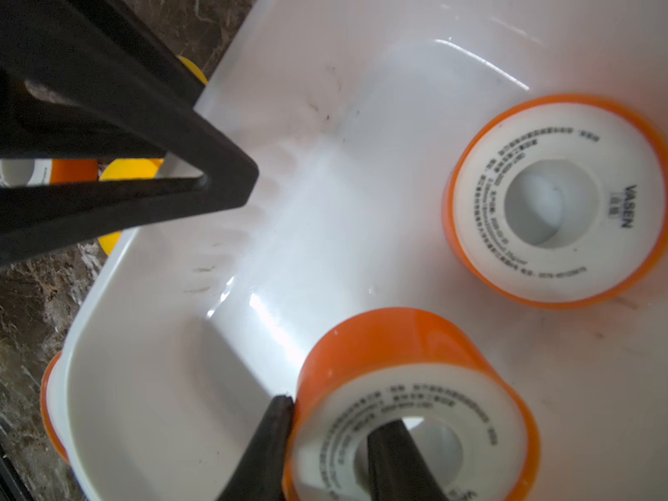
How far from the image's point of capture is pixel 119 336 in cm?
13.1

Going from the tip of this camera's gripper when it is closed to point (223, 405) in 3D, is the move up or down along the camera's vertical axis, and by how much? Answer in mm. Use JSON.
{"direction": "down", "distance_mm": 32}

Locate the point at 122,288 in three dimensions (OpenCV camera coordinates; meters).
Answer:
(-0.095, 0.016, 0.126)

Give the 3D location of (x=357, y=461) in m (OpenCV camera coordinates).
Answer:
(0.007, 0.055, 0.079)

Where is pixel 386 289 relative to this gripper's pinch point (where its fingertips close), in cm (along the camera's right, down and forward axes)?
(2.7, -3.2, 4.5)

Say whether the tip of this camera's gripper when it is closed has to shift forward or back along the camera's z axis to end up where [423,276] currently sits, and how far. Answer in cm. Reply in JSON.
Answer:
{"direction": "forward", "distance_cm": 4.1}

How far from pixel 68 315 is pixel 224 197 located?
0.200 m

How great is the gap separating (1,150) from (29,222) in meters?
0.045

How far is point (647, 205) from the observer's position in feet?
0.321

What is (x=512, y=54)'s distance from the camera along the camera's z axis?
4.86 inches

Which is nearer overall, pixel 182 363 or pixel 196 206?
pixel 196 206

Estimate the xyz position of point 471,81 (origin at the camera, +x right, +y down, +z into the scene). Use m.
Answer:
(0.062, -0.071, 0.127)

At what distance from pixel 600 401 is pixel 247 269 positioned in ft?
0.582

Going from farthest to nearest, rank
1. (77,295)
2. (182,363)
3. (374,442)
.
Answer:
(77,295) > (182,363) > (374,442)

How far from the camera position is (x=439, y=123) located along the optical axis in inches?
5.17

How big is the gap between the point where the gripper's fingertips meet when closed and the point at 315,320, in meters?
0.058

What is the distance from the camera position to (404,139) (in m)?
0.136

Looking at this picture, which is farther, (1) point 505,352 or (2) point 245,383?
(2) point 245,383

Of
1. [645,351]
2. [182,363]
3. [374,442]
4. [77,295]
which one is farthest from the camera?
[77,295]

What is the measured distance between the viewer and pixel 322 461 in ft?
0.248

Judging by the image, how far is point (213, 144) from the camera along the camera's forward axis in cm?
7.5

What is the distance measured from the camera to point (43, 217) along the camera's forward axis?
6.4 cm

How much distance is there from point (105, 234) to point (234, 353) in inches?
4.20

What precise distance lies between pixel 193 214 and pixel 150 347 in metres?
0.097

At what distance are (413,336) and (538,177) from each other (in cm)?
9.2

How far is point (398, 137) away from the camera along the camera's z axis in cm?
13.6

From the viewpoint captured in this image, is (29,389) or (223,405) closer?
(223,405)
